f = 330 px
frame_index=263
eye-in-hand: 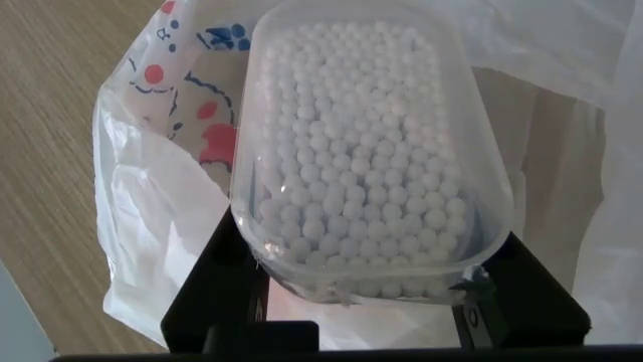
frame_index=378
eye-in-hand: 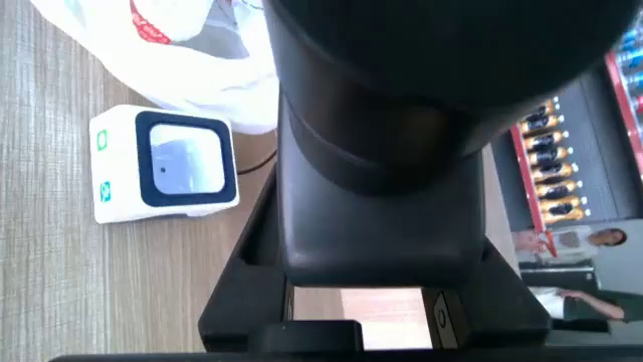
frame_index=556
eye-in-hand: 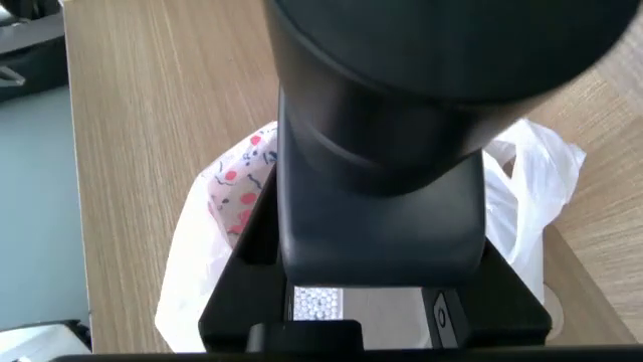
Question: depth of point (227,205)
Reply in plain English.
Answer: Approximately 340mm.

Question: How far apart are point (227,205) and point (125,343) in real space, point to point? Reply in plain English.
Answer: They're about 154mm apart.

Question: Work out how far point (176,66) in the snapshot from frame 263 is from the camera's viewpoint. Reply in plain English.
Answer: Close to 205mm.

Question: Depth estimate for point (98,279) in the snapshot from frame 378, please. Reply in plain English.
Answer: 283mm from the camera.

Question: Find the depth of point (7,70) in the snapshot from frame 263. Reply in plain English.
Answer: Looks like 273mm.

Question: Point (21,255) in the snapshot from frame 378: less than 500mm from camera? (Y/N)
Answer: Y

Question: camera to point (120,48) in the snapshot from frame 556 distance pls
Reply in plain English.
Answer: That's 445mm.

